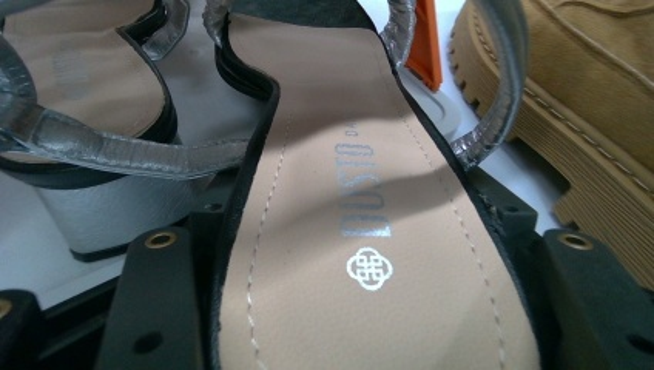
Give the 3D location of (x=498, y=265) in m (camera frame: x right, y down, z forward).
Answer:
(0.030, 0.014, 0.059)

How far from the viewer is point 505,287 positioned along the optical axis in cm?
5.6

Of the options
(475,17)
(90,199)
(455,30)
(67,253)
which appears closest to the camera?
(90,199)

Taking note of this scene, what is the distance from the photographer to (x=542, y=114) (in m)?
0.17

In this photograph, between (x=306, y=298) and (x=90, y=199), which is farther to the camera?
(x=90, y=199)

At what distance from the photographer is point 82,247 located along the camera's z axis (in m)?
0.12

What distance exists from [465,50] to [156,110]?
199 millimetres

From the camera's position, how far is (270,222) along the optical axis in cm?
6.3

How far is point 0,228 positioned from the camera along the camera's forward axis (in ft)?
0.42

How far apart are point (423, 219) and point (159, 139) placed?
8.1cm

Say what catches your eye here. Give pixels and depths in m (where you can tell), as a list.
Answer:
- orange rack leg [424, 53]: 0.201 m
- sandal [340, 178]

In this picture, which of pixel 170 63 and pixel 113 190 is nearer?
pixel 113 190

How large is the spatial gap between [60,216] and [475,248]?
4.74 inches

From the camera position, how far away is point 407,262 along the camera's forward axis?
58mm

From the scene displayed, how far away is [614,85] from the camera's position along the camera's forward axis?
0.464ft

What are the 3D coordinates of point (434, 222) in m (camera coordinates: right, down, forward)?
(0.021, 0.007, 0.065)

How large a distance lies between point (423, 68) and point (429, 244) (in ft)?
0.57

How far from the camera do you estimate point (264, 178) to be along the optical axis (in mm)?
72
